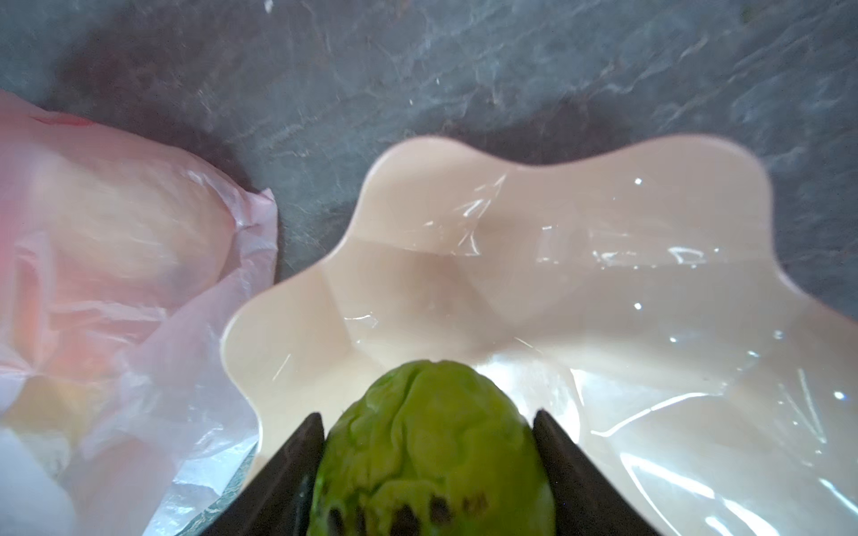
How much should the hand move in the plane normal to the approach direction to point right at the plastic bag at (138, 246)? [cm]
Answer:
left 13.4 and up 2.8
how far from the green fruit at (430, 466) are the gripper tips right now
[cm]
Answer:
2.9
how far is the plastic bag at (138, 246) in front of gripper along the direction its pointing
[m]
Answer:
0.071
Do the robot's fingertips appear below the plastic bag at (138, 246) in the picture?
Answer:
yes
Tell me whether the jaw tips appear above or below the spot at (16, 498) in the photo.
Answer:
above
